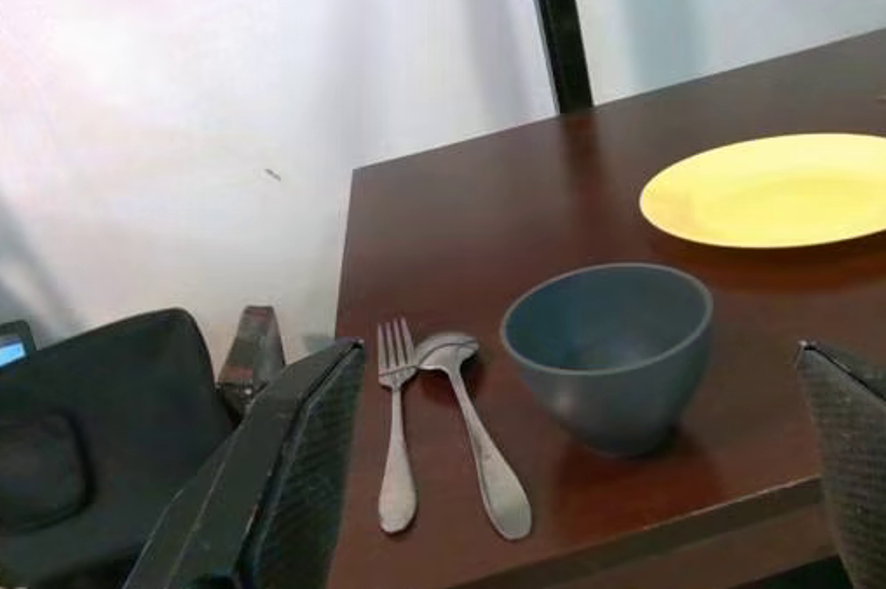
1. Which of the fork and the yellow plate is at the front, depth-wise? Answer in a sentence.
In this photo, of the fork and the yellow plate, the one closer to the camera is the fork.
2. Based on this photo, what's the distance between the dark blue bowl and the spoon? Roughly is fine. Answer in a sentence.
Between the dark blue bowl and the spoon, the distance is 75 millimeters.
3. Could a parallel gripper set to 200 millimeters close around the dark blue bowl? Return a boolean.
True
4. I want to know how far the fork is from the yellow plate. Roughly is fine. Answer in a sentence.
Going straight from the fork to the yellow plate covers 334 millimeters.
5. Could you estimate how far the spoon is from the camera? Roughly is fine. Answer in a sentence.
From where the picture was taken, the spoon is about 342 millimeters away.
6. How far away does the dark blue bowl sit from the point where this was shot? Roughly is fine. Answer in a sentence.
Judging by eye, the dark blue bowl is 343 millimeters from the camera.
